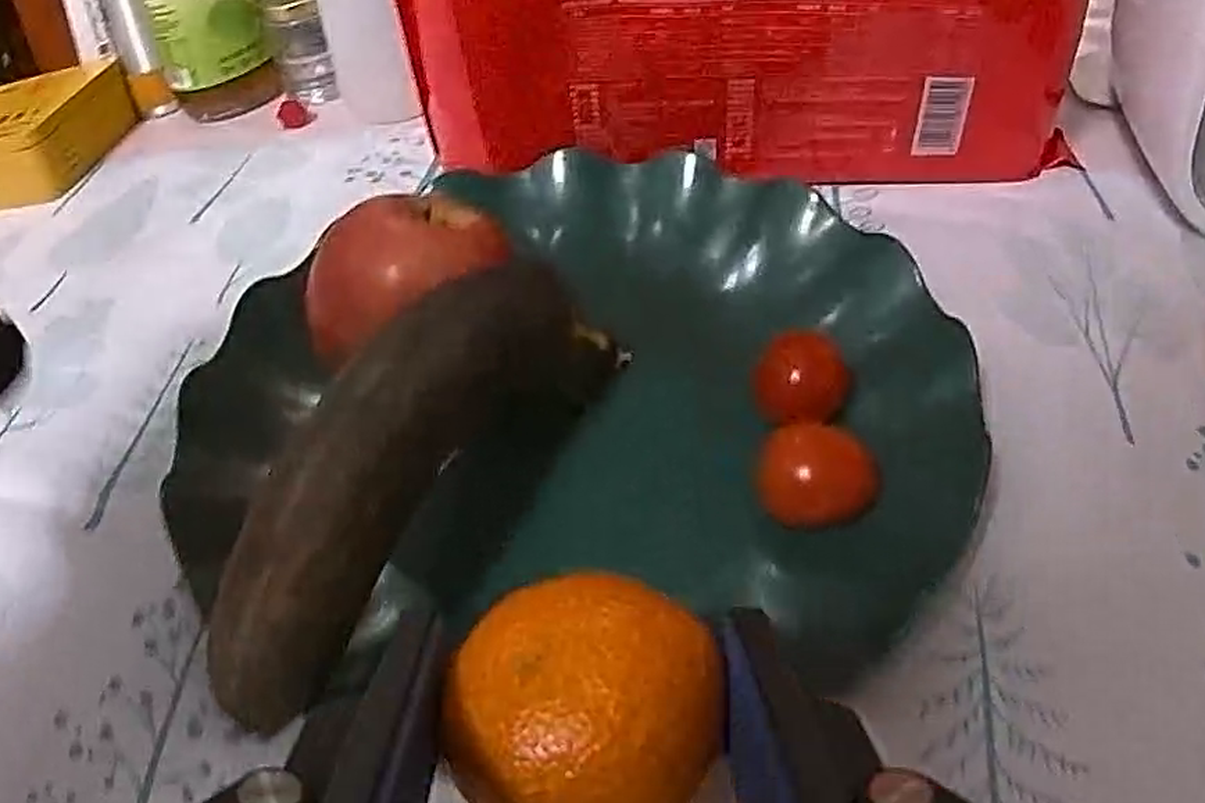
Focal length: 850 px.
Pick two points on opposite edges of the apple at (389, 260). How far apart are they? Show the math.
Physical span ≈ 6.0 cm
Edges: (305, 316), (470, 208)
Span in the image = √((470 − 305)² + (316 − 208)²) = 197 px
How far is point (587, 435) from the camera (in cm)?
25.2
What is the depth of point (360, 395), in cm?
18.8
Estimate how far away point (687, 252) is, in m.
0.306
